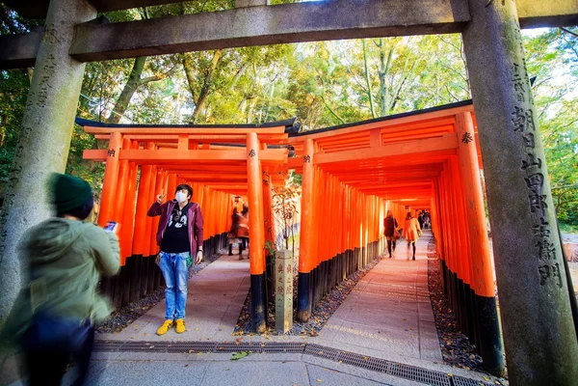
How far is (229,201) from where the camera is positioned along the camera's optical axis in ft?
41.9

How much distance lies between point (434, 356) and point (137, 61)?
34.1ft

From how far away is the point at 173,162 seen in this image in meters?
4.74

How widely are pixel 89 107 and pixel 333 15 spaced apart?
8.72m

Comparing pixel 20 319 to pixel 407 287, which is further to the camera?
pixel 407 287

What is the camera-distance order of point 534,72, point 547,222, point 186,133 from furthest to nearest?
point 534,72, point 186,133, point 547,222

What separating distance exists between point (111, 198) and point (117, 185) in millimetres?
243

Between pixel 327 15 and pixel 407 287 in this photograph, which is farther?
pixel 407 287

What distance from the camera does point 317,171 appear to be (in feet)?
15.9

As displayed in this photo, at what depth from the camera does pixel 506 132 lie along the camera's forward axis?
7.76ft

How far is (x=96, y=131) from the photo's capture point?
15.3 ft

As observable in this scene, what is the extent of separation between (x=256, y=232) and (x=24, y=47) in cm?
377

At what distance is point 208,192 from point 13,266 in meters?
6.66

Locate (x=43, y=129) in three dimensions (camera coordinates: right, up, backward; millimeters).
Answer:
(-2682, 690, -2994)

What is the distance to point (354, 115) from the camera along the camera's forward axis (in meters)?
15.7

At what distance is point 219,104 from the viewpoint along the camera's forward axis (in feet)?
37.8

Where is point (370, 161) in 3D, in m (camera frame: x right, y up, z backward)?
(1.33, 0.51, -4.47)

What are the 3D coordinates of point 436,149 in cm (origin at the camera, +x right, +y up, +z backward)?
(197, 58, -364)

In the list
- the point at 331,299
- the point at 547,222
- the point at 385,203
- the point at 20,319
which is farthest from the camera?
the point at 385,203

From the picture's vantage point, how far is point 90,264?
1.65m

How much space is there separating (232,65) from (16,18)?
627cm

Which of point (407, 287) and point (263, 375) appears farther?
point (407, 287)

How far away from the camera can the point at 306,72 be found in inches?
636
